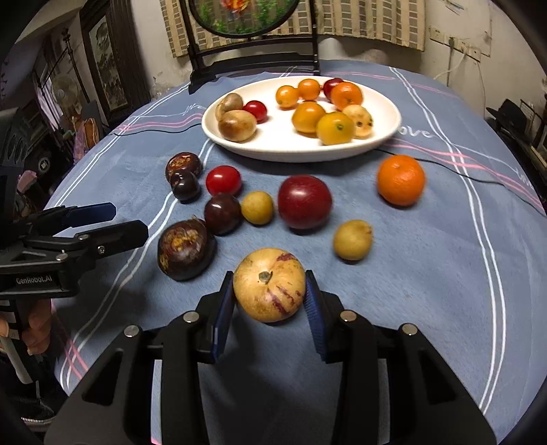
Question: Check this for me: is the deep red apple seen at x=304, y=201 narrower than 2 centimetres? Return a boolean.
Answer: false

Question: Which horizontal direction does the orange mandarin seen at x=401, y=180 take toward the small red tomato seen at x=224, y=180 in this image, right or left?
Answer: left

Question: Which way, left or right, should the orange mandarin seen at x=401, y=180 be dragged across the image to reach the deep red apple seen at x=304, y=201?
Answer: left

